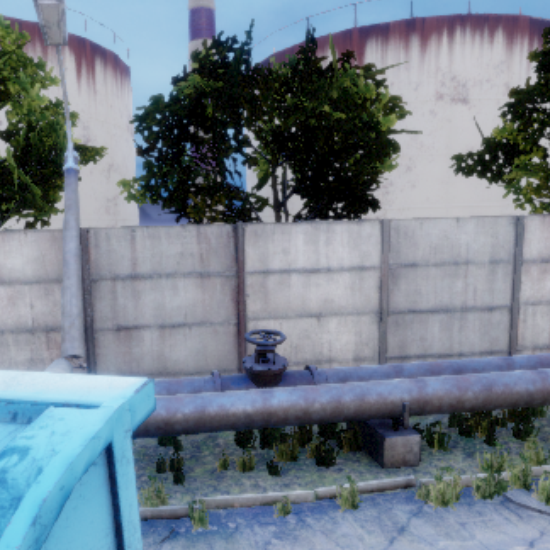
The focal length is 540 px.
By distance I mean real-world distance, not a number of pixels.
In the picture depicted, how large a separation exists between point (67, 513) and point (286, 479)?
20.3 ft

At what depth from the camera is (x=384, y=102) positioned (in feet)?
47.6

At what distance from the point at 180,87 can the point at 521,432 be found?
10991mm

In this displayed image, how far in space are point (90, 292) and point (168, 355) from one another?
189cm

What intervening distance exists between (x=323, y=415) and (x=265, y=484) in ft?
4.28

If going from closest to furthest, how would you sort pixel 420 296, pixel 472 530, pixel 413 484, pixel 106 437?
pixel 106 437
pixel 472 530
pixel 413 484
pixel 420 296

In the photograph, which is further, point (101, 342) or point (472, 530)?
point (101, 342)

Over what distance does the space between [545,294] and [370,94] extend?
6306 millimetres

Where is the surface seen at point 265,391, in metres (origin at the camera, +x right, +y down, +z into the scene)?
(-0.16, 1.73, 7.83)

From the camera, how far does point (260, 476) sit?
25.7 feet

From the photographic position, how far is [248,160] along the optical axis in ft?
47.3

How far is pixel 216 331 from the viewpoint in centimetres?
1045

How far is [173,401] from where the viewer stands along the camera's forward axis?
24.4 ft

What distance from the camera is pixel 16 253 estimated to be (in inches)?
372

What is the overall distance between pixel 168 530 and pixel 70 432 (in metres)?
4.70

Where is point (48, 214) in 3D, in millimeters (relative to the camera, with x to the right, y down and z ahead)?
(-6098, -1560, 14191)

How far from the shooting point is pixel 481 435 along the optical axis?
9.47m

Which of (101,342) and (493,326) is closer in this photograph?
(101,342)

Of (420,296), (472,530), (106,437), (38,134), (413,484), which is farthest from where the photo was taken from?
(38,134)

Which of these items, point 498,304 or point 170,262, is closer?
point 170,262

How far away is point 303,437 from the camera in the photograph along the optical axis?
8910mm

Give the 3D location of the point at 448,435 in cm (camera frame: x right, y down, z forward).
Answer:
(274, 261, 880)

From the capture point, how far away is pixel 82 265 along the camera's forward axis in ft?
31.8
